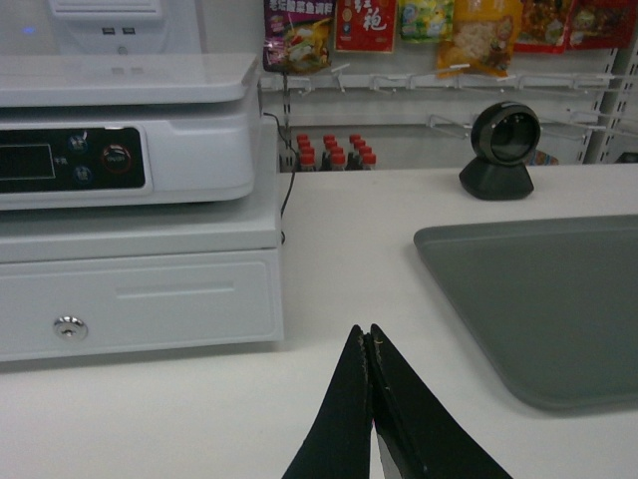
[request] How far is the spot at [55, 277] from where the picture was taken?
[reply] It's about 26 centimetres away.
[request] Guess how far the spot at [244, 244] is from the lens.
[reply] Depth: 27 centimetres.
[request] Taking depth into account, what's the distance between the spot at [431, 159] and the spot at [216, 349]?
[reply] It's about 104 centimetres.
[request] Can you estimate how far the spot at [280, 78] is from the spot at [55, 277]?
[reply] They're about 92 centimetres apart.
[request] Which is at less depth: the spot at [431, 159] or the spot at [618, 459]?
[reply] The spot at [618, 459] sits closer.
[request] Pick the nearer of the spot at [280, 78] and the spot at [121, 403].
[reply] Going with the spot at [121, 403].
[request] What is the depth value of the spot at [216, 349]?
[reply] Roughly 32 centimetres.
